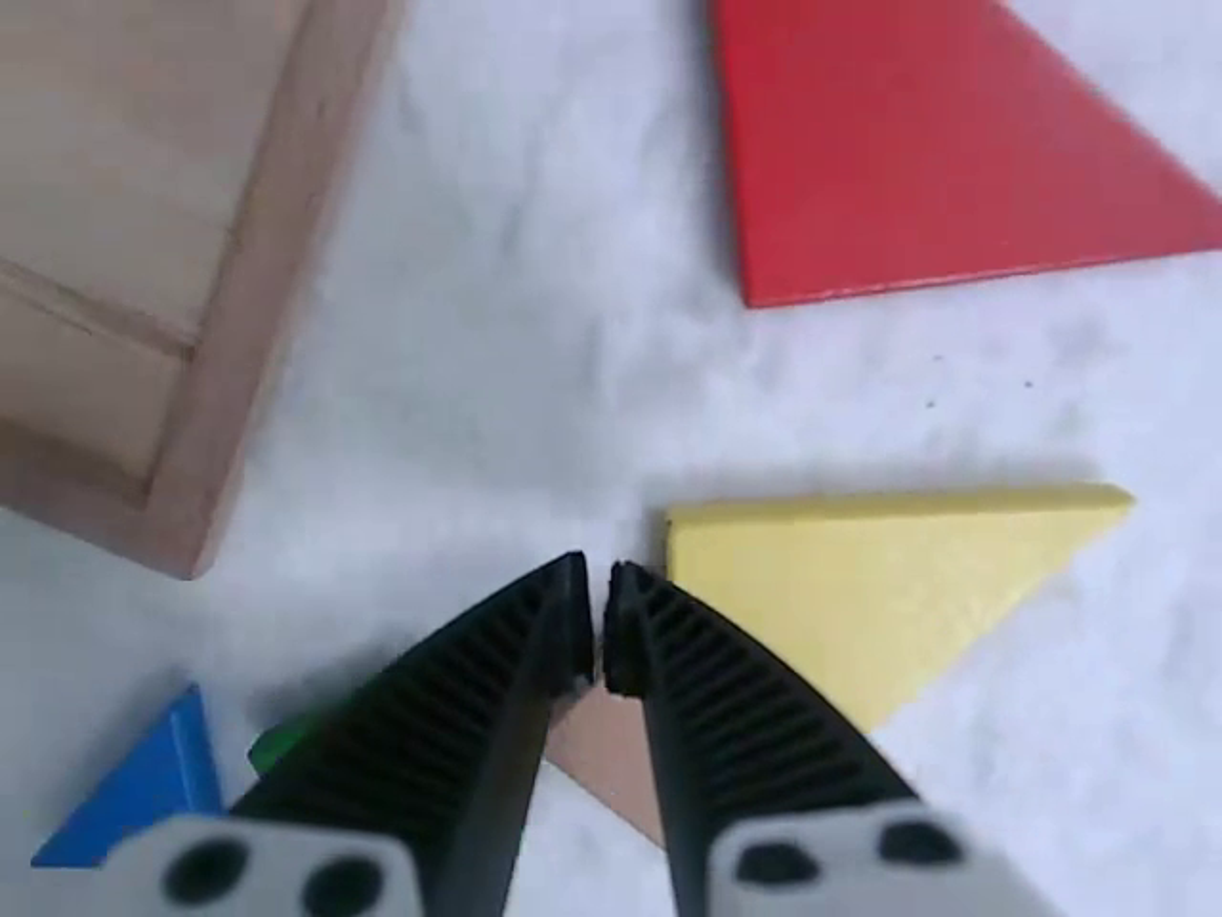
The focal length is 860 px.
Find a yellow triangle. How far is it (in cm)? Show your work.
Location: (860, 574)
Opposite edges: (898, 494), (908, 702)
Size in pixels = √((908 - 898)² + (702 - 494)²) = 208 px
Actual size ≈ 3.3 cm
Depth = focal length × actual size / size in pixels = 860 × 3.3 / 208 = 13.6 cm
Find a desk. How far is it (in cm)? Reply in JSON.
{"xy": [535, 327], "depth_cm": 12.8}
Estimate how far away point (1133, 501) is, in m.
0.125
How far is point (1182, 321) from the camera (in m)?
0.125
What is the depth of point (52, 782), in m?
0.153
